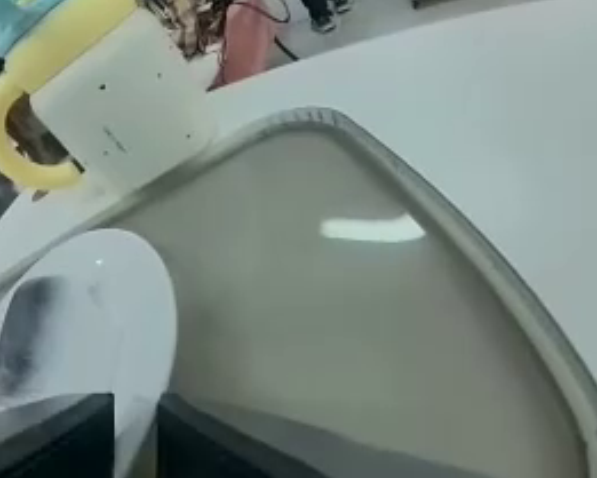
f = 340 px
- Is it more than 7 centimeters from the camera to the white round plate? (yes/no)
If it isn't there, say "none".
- yes
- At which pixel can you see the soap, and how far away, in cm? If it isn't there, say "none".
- none
